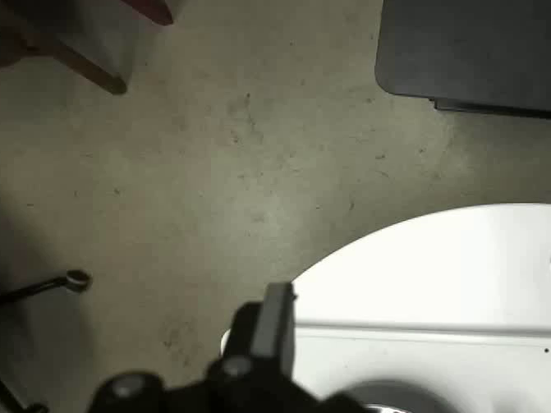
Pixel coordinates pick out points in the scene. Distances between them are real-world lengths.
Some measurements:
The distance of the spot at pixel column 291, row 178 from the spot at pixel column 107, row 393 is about 5 ft.
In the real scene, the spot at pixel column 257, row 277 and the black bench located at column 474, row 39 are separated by 4 ft, point to point.
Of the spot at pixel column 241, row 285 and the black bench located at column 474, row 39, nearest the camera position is the black bench located at column 474, row 39.
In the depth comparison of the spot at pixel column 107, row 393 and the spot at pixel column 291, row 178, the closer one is the spot at pixel column 107, row 393.
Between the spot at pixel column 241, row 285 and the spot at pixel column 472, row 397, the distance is 3 ft.
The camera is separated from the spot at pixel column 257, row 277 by 5 ft.
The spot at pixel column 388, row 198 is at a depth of 5 ft.
